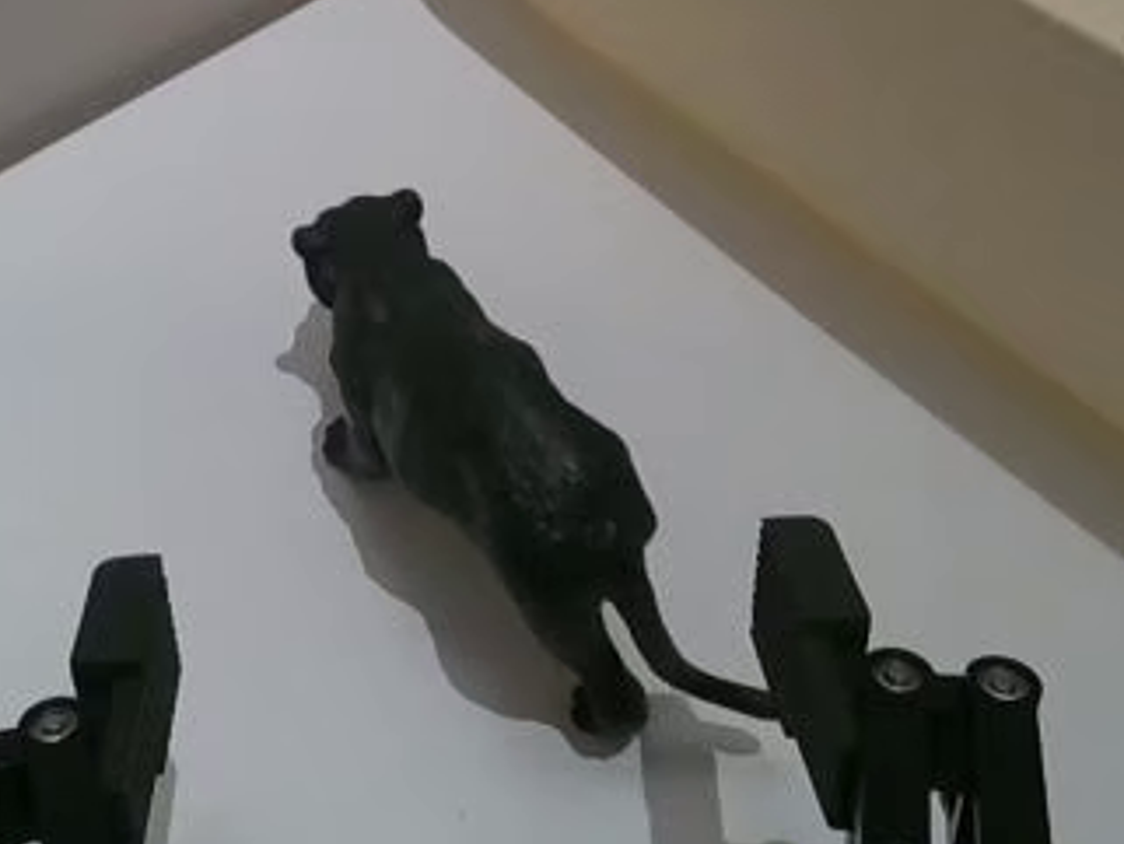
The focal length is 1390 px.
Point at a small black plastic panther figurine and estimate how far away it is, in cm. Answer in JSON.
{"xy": [463, 422], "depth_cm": 18.6}
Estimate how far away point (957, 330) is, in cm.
24.8
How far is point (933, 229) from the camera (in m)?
0.230
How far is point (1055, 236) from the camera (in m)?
0.206
